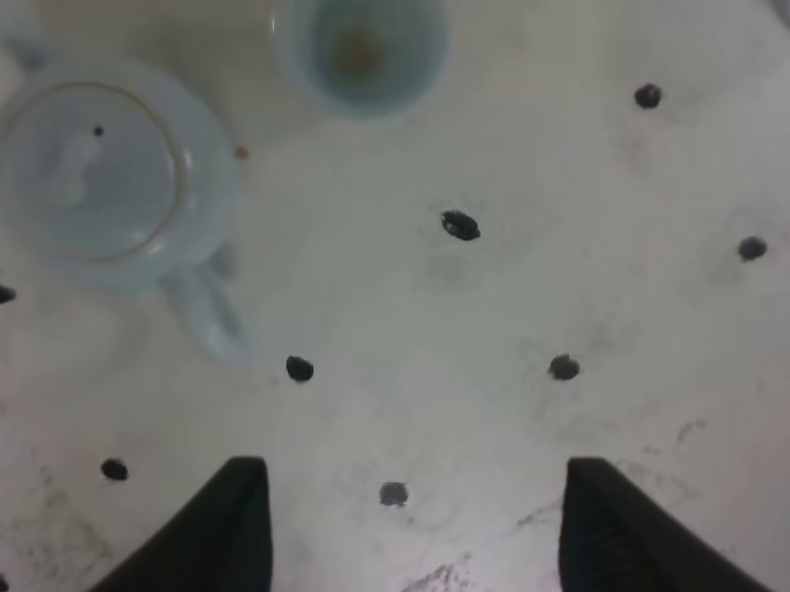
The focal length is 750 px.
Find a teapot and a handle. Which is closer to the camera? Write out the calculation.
Teapot: at (121, 181), depth ~ 19.6 cm
Handle: at (199, 301), depth ~ 27.9 cm
Depths: 19.6 < 27.9
Answer: teapot
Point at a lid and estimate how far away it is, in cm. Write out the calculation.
Position in the image: (89, 159)
Edge pixels: (90, 83), (90, 259)
Apparent size = 259 - 83 = 176 px
Actual size ~ 4.6 cm
Distance from the camera = focal length * actual size / apparent size = 750 * 4.6 / 176 = 19.6 cm
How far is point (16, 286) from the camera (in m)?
0.273
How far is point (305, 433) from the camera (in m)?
0.287
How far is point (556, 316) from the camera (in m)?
0.291
